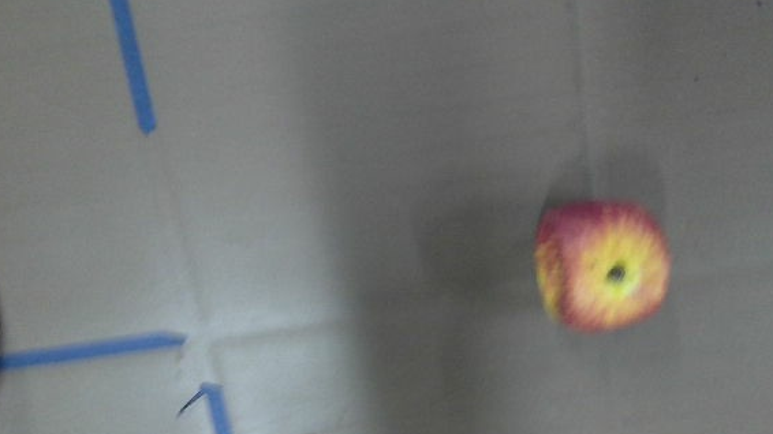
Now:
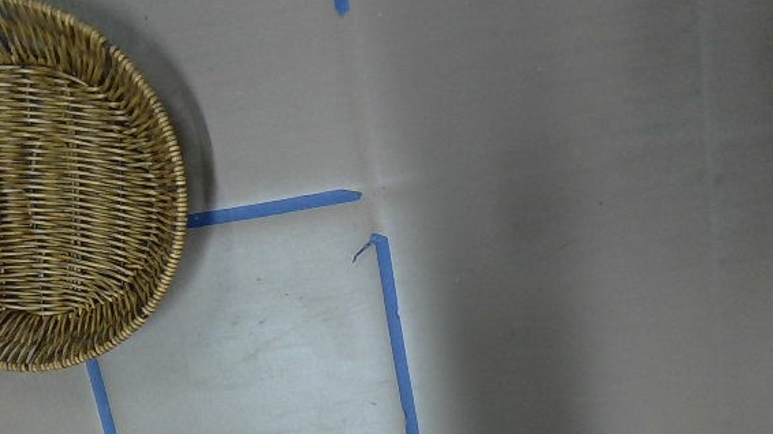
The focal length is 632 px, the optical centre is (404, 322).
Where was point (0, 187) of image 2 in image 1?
out of view
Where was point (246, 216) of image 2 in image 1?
[44, 361]
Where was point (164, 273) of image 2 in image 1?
out of view
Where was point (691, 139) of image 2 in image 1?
hidden
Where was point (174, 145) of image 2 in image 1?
out of view
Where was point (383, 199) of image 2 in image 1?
[214, 343]
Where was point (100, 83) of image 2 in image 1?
out of view
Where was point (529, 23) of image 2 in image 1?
[386, 138]
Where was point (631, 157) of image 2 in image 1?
[513, 297]
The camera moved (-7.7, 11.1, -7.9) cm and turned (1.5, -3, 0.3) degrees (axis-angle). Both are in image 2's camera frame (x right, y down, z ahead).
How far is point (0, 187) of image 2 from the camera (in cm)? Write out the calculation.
In image 1: out of view, so can't triangulate
Estimated depth: about 45.4 cm
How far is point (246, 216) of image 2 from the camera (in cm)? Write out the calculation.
In image 1: (44, 361)
Lens distortion: small
With the camera's turn undone = (44, 361) rotated by (-1.5, 3, -0.3) degrees = (86, 378)
Shift in y = 378 - 216 = 162 px
Pixels from centre = 378 - 322 = 56 px
Depth = (focal length * move down - pixels from centre * move ahead) / shift = (632 * 11.1 - 56 * (-7.9)) / 162 = (7015.2 - (-442.4)) / 162 = 7457.6 / 162 = 46.0 cm
